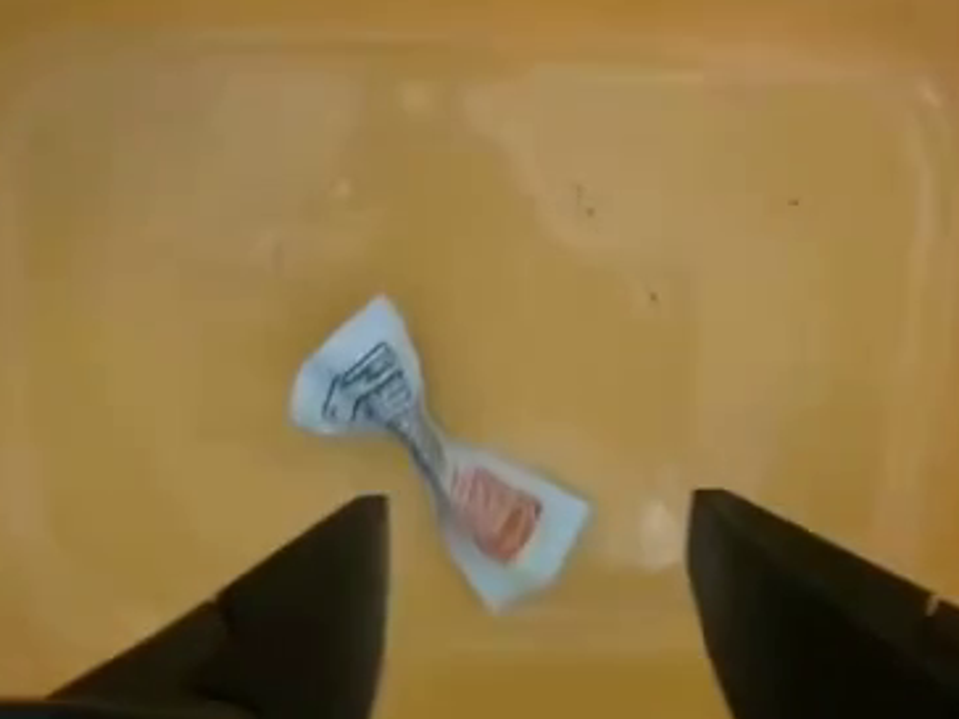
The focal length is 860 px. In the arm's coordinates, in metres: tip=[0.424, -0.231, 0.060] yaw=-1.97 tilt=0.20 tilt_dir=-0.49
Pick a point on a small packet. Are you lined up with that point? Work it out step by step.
Small packet: at (512, 520)
Where the gripper would land: (502, 426)
Offset right in the picture ≈ 0.003 m
Offset up in the picture ≈ -0.019 m
Picture right, in the arm's axes = (cos(yaw), sin(yaw)) = (cos(-1.97), sin(-1.97)) = (-0.389, -0.921)
Picture up, in the arm's axes = (-sin(yaw), cos(yaw)) = (0.921, -0.389)
Move = offset right × picture right + offset up × picture up = 0.003 × (-0.389, -0.921) + (-0.019) × (0.921, -0.389) = (-0.019, 0.005) m
Target = tip + move = (0.424, -0.231) + (-0.019, 0.005) = (0.405, -0.226) m
Length of the move = √((-0.019)² + 0.005²) = 0.01965 m
Lined up (within 0.02 m)? 0.01965 < 0.02, so yes
